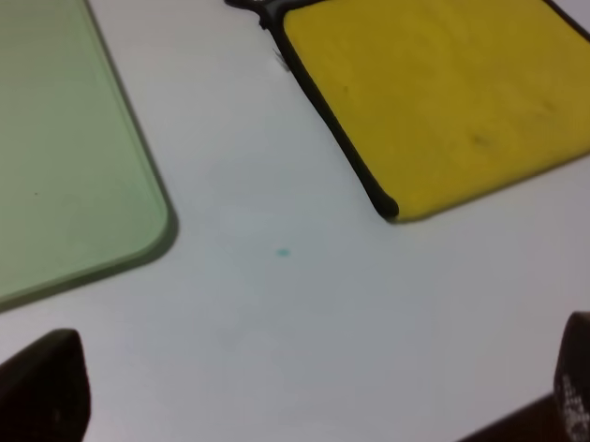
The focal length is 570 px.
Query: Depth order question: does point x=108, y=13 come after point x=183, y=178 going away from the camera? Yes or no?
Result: Yes
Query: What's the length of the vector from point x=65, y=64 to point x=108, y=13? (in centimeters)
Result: 7.5
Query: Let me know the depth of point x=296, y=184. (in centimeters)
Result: 42.7
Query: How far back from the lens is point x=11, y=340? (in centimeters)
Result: 35.4
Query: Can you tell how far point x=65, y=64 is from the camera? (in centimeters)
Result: 48.1
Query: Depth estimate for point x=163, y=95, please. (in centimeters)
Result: 47.1
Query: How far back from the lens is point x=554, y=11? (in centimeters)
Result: 53.1
